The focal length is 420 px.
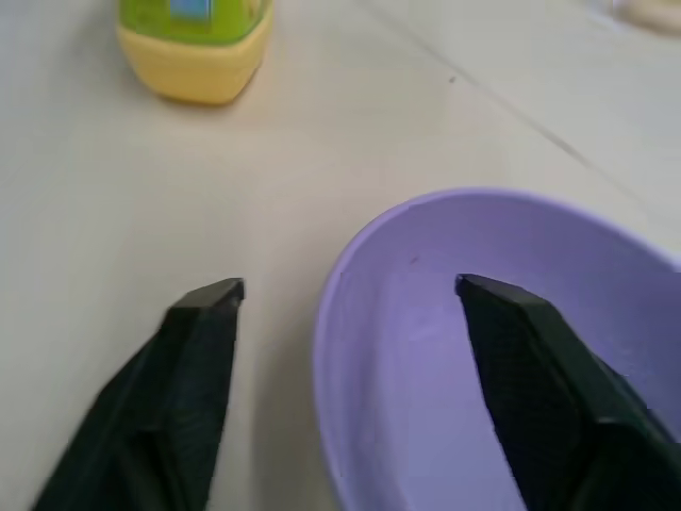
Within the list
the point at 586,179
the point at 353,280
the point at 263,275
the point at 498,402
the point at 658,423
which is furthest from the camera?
the point at 586,179

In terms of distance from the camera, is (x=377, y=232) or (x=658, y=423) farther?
(x=377, y=232)

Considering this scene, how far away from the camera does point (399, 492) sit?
113mm

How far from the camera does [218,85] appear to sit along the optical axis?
0.201m

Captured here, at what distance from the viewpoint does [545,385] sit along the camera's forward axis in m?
0.065

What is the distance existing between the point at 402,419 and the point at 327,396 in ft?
0.138

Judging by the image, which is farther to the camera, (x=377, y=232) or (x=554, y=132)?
(x=554, y=132)

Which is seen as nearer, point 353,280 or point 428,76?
point 353,280

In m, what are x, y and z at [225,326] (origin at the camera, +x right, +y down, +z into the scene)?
(-0.023, 0.015, 0.087)

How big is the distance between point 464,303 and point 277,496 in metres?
0.071

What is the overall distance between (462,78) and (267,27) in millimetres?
140

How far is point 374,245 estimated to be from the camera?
0.114m

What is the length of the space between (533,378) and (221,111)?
19.9 cm

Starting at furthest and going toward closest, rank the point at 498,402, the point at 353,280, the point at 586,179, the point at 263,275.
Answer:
the point at 586,179 > the point at 263,275 > the point at 353,280 > the point at 498,402

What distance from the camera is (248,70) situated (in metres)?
0.209

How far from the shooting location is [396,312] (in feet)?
0.420

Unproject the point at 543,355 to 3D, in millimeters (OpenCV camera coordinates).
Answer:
(33, 16, 66)

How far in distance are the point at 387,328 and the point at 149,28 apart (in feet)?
0.528

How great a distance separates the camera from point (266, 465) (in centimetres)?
11.5

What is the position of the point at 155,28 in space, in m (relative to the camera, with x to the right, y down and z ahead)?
(-0.076, -0.097, 0.177)

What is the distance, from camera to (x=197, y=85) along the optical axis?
7.82 inches

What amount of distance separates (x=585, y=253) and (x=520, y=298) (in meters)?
0.082

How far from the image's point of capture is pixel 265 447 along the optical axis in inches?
4.63
